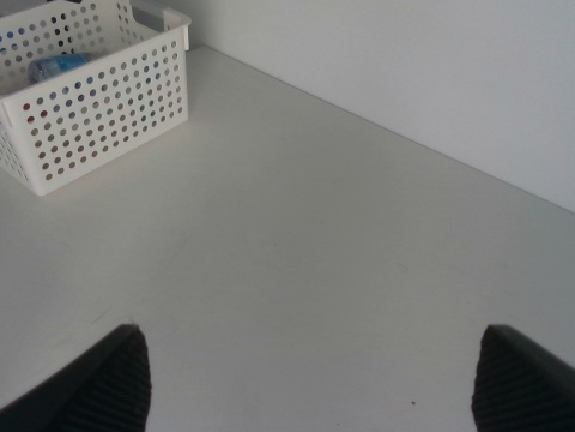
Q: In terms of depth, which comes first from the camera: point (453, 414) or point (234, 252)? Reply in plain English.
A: Pretty sure it's point (453, 414).
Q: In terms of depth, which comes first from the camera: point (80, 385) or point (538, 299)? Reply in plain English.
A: Pretty sure it's point (80, 385).
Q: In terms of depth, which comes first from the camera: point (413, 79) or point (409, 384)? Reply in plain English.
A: Pretty sure it's point (409, 384).
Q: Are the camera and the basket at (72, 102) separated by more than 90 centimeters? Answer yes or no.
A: no
